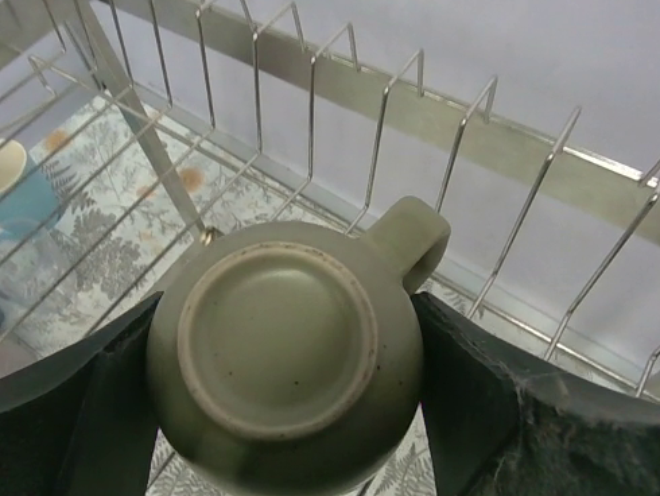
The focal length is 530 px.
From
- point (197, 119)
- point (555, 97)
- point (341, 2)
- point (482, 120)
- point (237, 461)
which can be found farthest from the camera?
point (197, 119)

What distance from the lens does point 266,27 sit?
0.766 feet

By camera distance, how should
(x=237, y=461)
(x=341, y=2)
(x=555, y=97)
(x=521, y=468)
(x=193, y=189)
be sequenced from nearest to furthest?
(x=521, y=468), (x=237, y=461), (x=555, y=97), (x=341, y=2), (x=193, y=189)

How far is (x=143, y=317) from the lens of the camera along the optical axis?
4.63 inches

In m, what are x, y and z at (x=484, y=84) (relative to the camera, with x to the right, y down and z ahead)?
(0.110, -0.118, 0.383)

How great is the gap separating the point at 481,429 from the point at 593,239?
40.2 centimetres

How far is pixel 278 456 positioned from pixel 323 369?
18 mm

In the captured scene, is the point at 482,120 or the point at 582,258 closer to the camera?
the point at 482,120

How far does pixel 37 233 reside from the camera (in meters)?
0.613

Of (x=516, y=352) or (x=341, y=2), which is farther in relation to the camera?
(x=341, y=2)

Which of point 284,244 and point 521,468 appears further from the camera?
point 284,244

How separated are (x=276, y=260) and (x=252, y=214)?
0.528 m

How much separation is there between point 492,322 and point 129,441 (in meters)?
0.493

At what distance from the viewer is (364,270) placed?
0.114m

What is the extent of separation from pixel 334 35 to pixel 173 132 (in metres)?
0.334

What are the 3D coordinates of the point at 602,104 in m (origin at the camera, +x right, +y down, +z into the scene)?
(0.172, -0.091, 0.341)

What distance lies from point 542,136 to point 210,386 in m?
0.158

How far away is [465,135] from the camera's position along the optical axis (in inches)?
8.48

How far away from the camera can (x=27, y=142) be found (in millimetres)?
714

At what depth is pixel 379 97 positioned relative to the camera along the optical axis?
22.5cm

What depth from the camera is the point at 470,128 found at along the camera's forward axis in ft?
0.694

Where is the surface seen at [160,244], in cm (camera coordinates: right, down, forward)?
(-20.1, -0.4, 61.4)

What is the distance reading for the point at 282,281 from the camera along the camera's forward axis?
10.8 cm
